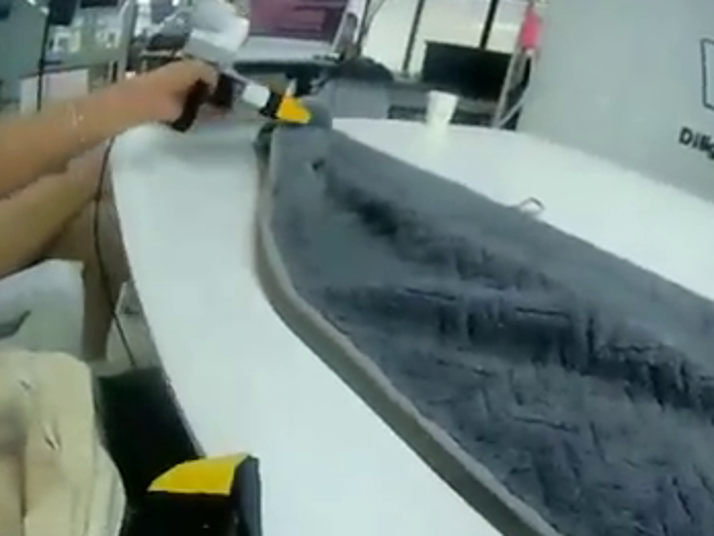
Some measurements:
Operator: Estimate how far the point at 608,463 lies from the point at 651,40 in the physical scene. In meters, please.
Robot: 2.934m
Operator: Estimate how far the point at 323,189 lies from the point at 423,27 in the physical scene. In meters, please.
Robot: 4.560m
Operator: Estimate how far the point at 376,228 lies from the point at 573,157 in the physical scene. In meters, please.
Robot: 0.837m
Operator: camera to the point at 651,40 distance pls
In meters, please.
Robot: 1.995m
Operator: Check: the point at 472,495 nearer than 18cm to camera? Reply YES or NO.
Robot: YES
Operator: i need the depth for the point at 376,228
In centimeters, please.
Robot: 32.4cm
